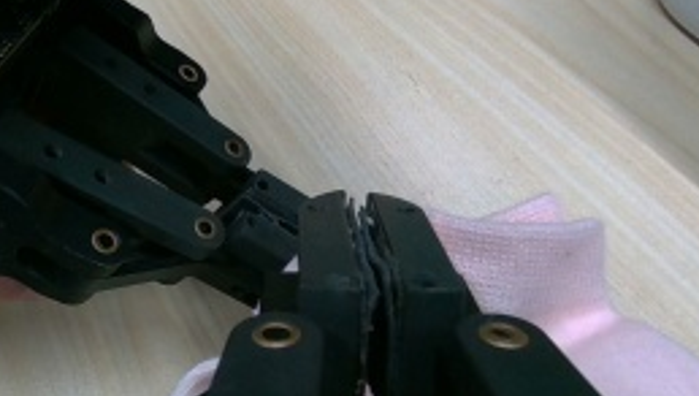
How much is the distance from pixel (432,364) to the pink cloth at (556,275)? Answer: approximately 7.0 cm
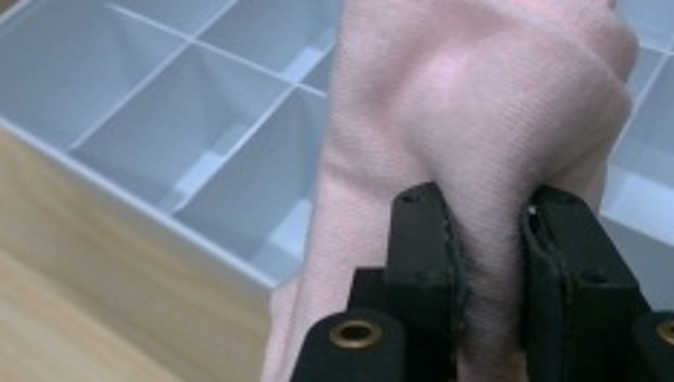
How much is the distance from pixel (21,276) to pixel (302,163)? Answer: approximately 14.0 cm
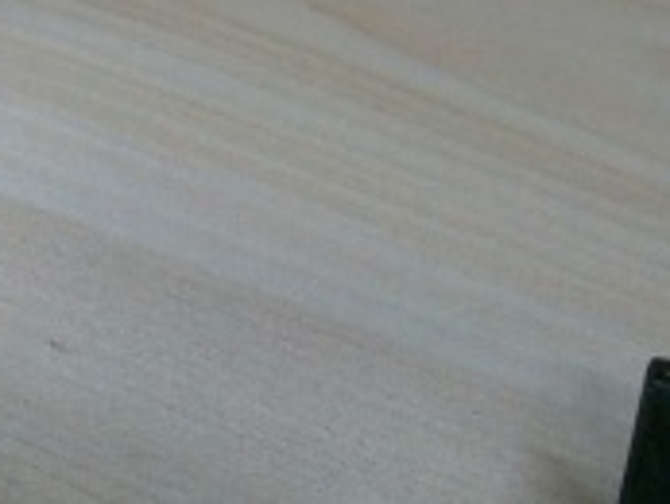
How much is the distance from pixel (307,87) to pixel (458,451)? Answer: approximately 6.0 cm
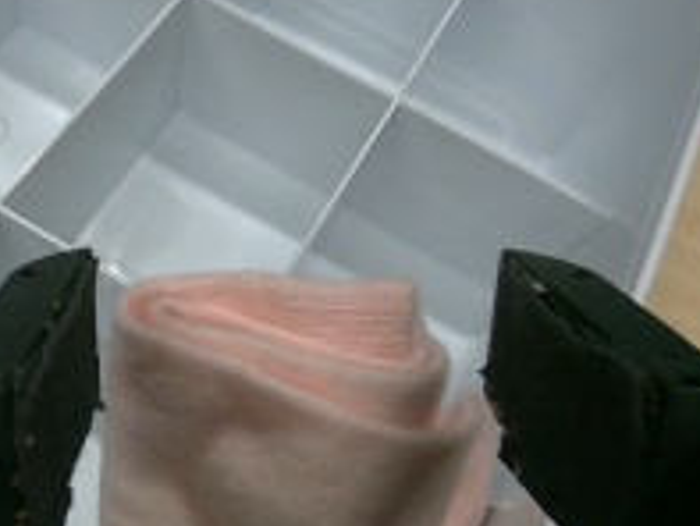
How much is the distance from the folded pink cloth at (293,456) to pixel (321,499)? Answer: approximately 0.7 cm
